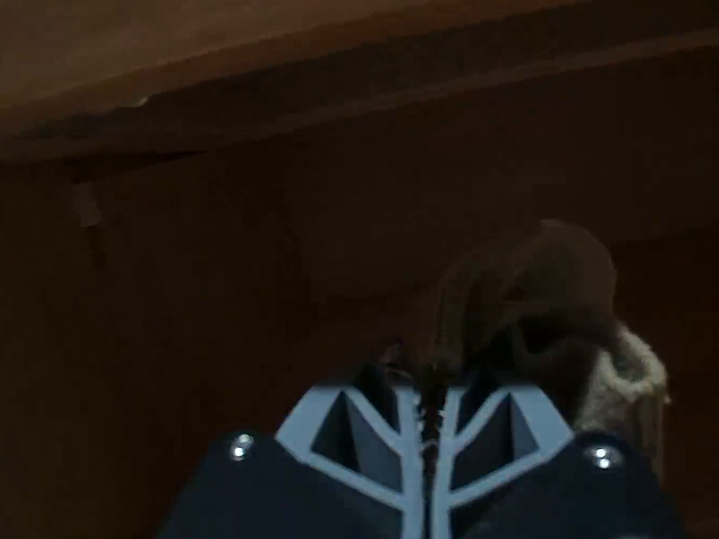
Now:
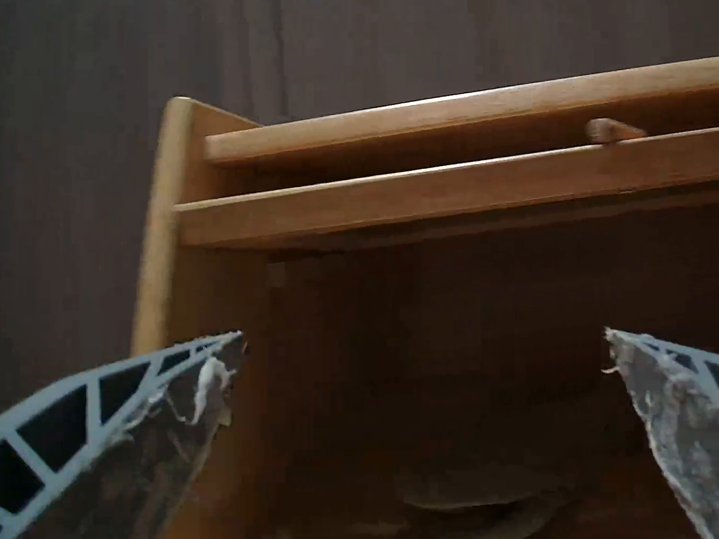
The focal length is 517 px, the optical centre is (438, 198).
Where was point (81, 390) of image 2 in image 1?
on the gripper
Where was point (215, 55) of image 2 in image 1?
out of view
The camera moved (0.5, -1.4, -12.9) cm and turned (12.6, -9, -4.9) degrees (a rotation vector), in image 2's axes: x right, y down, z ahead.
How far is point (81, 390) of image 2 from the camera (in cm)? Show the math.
Same point in image 1: it moves with the camera, so can't triangulate
Depth ~ 7.2 cm
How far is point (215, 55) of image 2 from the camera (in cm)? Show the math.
Same point in image 1: out of view, so can't triangulate
Depth ~ 113.1 cm
